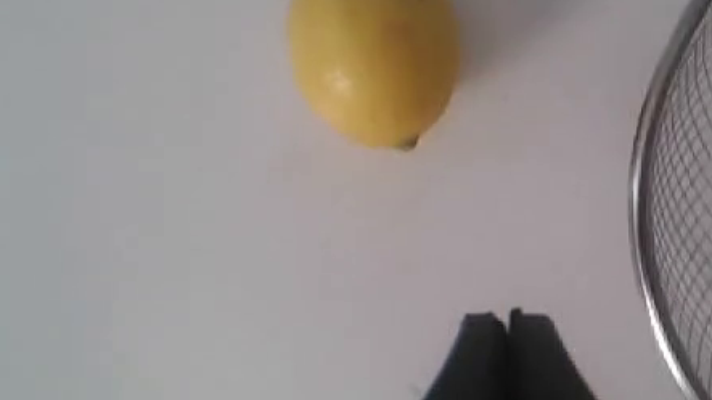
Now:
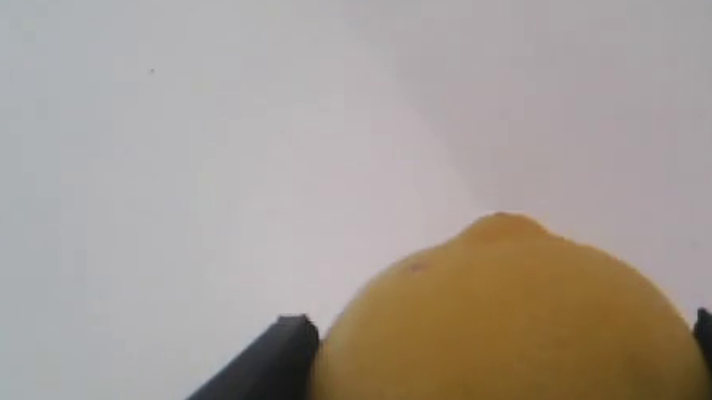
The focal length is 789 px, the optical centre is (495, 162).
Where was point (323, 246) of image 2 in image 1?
[241, 120]
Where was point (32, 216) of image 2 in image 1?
[32, 113]
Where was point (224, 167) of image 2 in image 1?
[171, 71]
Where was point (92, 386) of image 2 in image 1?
[74, 233]
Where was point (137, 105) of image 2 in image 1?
[110, 32]
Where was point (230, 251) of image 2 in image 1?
[176, 128]
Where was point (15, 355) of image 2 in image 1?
[15, 215]
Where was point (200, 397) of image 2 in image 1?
on the gripper
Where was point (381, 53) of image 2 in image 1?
out of view
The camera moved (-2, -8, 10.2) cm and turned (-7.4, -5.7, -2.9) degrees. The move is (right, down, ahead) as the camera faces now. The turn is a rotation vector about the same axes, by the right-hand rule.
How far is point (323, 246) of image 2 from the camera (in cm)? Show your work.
Same point in image 1: (241, 120)
Lens distortion: small
Without the rotation = (241, 120) rotated by (7.4, 5.7, 2.9) degrees = (327, 8)
Shift in y = 8 - 246 = -238 px
Pixels from centre = 8 - 162 = -154 px
Depth = (focal length * move down - pixels from centre * move ahead) / shift = (789 * (-8) - (-154) * 10.2) / (-238) = (-6312 - (-1570.8)) / (-238) = -4741.2 / (-238) = 19.9 cm
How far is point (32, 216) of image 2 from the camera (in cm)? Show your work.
Same point in image 1: (32, 113)
Lens distortion: small
Without the rotation = (32, 113) rotated by (7.4, 5.7, 2.9) degrees = (130, -6)
Shift in y = -6 - 216 = -222 px
Pixels from centre = -6 - 162 = -168 px
Depth = (focal length * move down - pixels from centre * move ahead) / shift = (789 * (-8) - (-168) * 10.2) / (-222) = (-6312 - (-1713.6)) / (-222) = -4598.4 / (-222) = 20.7 cm
